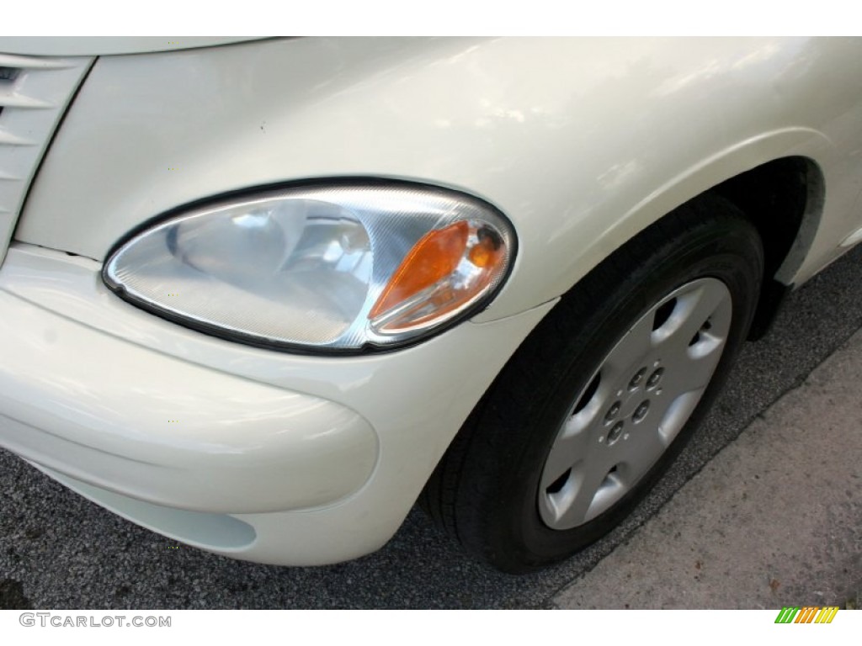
Measure the silver hubcap seen at 635,404 to the surface at 84,109, straight line. Roughly is fine.
=> 0.8 meters.
I want the one farther from the camera, the wheel or the clear headlight housing.
=> The wheel.
Could you check which is nearer to the camera, the silver hubcap or the amber turn signal lens seen at 440,277?
=> The amber turn signal lens.
